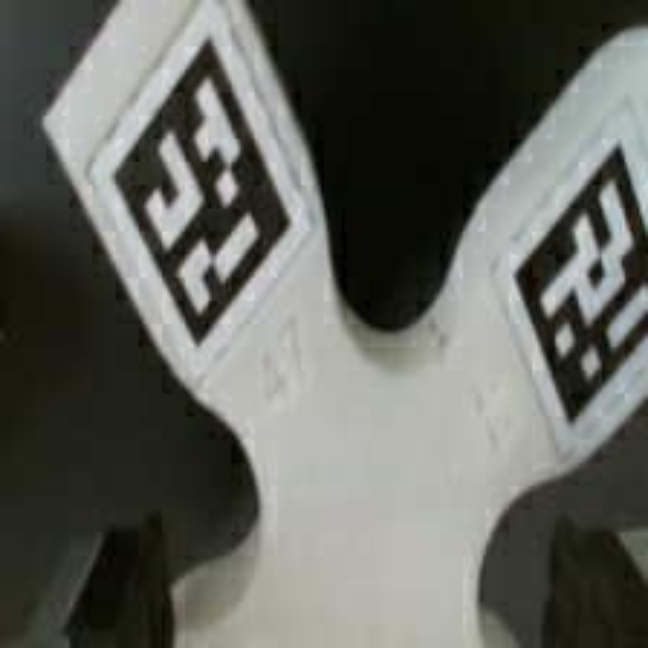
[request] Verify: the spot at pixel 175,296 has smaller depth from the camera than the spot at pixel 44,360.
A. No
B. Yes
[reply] B
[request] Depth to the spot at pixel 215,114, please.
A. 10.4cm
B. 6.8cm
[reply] B
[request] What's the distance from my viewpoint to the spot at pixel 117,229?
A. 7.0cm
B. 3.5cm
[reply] A
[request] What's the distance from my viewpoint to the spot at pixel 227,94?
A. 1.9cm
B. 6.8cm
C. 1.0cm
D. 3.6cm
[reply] B
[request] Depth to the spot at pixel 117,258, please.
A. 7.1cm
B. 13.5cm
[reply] A
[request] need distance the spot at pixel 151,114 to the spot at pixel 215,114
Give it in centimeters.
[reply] 0.9cm
